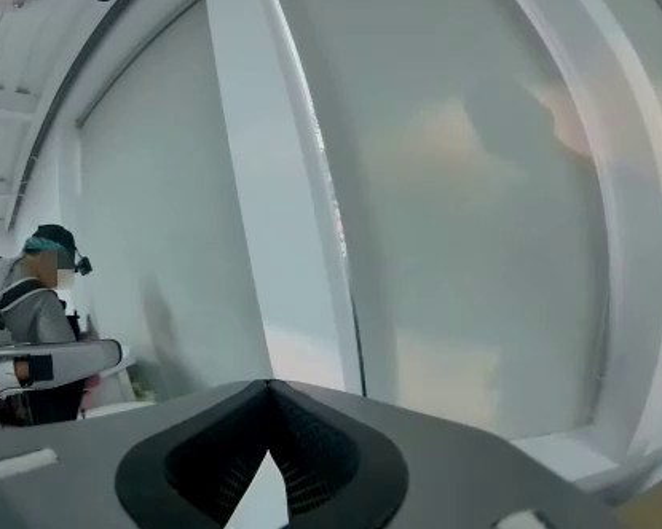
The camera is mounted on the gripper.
Input: I'd like the distance from the camera to the point at (396, 268).
Output: The depth is 685 mm.
Input: From the camera, how far is the point at (173, 219)?
Output: That's 858 mm.
Input: how far away is the point at (474, 284) from the camera in this shot
Output: Roughly 639 mm from the viewpoint.
Input: So how far away from us is the point at (271, 293) in this picture?
Output: I'd say 600 mm.
